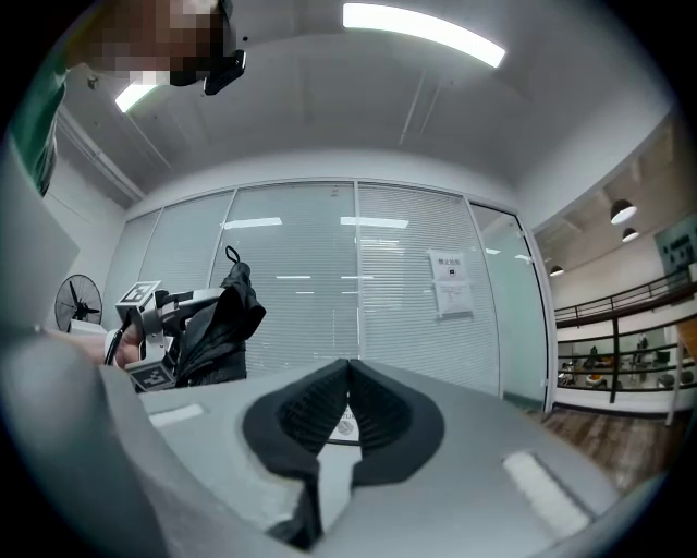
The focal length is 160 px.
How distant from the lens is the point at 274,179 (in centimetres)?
132.3

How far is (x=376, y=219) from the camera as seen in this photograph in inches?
49.15

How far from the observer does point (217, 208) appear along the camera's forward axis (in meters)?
1.213

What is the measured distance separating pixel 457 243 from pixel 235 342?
1.564m

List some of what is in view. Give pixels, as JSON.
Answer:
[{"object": "umbrella", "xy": [215, 319]}]

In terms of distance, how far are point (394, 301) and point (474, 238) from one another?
1.022 meters

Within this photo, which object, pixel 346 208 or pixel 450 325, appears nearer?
pixel 450 325

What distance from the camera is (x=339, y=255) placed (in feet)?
3.726

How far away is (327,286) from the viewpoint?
1069mm

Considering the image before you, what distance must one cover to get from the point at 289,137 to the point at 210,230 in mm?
1397

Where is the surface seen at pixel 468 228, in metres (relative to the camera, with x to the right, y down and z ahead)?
(1.123, -0.473, 1.313)

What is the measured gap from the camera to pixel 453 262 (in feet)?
3.902

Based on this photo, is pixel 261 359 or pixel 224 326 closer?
pixel 224 326

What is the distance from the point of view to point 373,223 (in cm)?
123.3

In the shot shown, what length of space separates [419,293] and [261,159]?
2.004m

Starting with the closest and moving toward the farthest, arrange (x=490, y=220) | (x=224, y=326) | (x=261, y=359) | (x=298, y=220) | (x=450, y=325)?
(x=224, y=326)
(x=261, y=359)
(x=450, y=325)
(x=298, y=220)
(x=490, y=220)

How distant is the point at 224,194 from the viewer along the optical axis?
1.263 metres

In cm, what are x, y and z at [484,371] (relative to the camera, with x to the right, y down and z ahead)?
(102.4, 70.1, 94.4)
